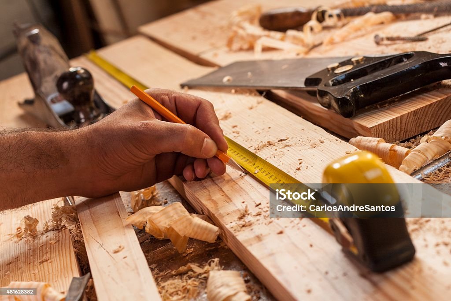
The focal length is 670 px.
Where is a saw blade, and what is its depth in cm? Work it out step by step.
Position in the image: (264, 74)
Opposite edges: (180, 85), (349, 57)
Apparent span = sqrt((349 - 180)^2 + (85 - 57)^2) = 171 px
Real span ≈ 23.8 cm
Depth = focal length * real span / apparent span = 670 * 23.8 / 171 = 93.3 cm
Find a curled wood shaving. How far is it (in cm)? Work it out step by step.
Position in the image: (173, 225)
Opposite edges: (130, 215), (218, 234)
Apparent span = sqrt((218 - 130)^2 + (234 - 215)^2) = 90 px
Real span ≈ 9.2 cm
Depth = focal length * real span / apparent span = 670 * 9.2 / 90 = 68.5 cm
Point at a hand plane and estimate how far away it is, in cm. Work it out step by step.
Position in the image: (57, 82)
Opposite edges: (18, 25), (86, 124)
Apparent span = sqrt((86 - 18)^2 + (124 - 25)^2) = 120 px
Real span ≈ 18.2 cm
Depth = focal length * real span / apparent span = 670 * 18.2 / 120 = 101.6 cm
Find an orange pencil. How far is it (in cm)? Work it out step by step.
Position in the image: (179, 120)
Opposite edges: (131, 87), (245, 171)
Apparent span = sqrt((245 - 131)^2 + (171 - 87)^2) = 142 px
Real span ≈ 16.1 cm
Depth = focal length * real span / apparent span = 670 * 16.1 / 142 = 76.0 cm
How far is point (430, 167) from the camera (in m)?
0.70
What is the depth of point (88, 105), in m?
0.96
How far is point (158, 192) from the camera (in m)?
0.80
